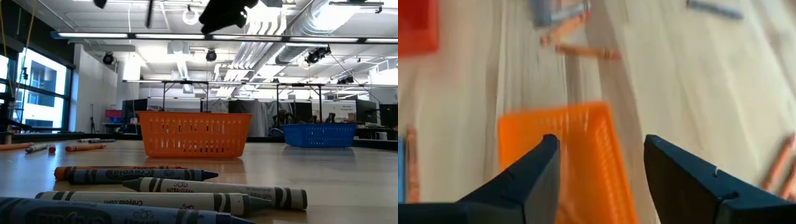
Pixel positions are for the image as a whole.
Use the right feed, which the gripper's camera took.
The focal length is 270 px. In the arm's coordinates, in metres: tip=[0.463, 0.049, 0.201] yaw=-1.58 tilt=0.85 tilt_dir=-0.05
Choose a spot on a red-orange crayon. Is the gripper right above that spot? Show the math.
Red-orange crayon: at (574, 219)
Spot straight below the gripper: (582, 208)
Error right in the picture ≈ -0.008 m
Error up in the picture ≈ -0.011 m
Picture right, in the arm's axes = (cos(yaw), sin(yaw)) = (cos(-1.58), sin(-1.58)) = (-0.009, -1.000)
Picture up, in the arm's axes = (-sin(yaw), cos(yaw)) = (1.000, -0.009)
Move = error right * picture right + error up * picture up = -0.008 * (-0.009, -1.000) + (-0.011) * (1.000, -0.009) = (-0.011, 0.008) m
Goal = tip + move = (0.463, 0.049) + (-0.011, 0.008) = (0.452, 0.057) m
Distance to move = sqrt((-0.011)^2 + 0.008^2) = 0.014 m
Lined up (within 0.02 m)? 0.014 < 0.02, so yes
